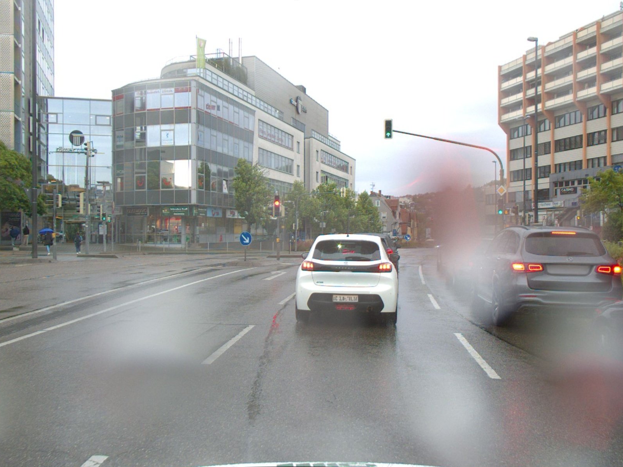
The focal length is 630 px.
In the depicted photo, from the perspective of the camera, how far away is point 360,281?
9924 mm

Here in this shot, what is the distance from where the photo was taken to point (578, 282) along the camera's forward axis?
974cm

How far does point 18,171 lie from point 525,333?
5172 centimetres

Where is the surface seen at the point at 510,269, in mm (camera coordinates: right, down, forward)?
(3115, 534, 9951)

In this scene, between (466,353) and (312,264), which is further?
(312,264)

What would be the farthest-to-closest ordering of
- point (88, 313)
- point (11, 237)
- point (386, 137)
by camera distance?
point (11, 237) > point (386, 137) > point (88, 313)

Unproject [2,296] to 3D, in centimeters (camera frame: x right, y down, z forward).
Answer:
(-645, 126, 1296)

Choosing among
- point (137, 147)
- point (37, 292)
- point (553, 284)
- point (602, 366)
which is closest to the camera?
point (602, 366)

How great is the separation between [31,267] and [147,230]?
186ft

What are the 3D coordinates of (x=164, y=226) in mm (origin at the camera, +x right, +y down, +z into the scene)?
(-16702, -775, 71235)

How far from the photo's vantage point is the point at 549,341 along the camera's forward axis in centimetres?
965

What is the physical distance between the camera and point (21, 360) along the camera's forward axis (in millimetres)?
6902

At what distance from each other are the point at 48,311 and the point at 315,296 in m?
4.96

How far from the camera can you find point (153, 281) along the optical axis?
17.4 meters

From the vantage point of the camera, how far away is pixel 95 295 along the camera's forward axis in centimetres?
1359

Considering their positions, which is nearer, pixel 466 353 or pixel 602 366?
pixel 602 366

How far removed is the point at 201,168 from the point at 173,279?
5383 cm

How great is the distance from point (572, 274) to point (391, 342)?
2997mm

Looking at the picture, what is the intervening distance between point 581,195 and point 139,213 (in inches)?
1749

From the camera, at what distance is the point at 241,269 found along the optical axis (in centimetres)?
2329

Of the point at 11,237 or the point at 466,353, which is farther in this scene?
the point at 11,237

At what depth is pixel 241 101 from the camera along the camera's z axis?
2984 inches

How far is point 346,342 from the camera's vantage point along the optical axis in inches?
384
